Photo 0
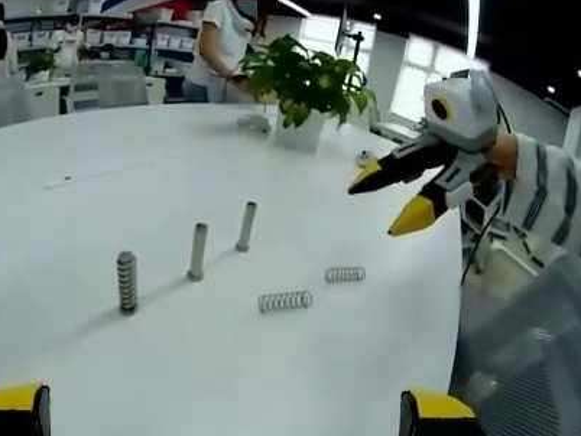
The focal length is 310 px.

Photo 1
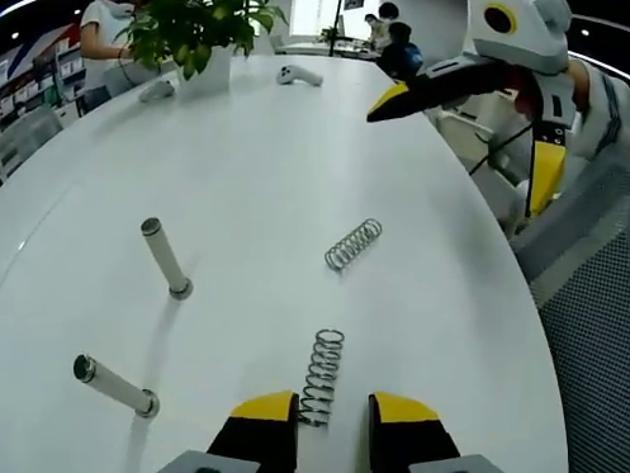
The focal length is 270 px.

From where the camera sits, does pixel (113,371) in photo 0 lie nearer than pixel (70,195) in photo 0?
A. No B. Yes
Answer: B. Yes
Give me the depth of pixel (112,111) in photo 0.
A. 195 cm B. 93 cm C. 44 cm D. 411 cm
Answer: B. 93 cm
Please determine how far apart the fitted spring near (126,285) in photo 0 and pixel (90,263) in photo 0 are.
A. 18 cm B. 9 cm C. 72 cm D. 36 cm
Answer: B. 9 cm
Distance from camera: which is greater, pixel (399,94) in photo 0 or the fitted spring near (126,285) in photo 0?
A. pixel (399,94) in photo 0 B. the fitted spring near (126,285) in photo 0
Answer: A. pixel (399,94) in photo 0
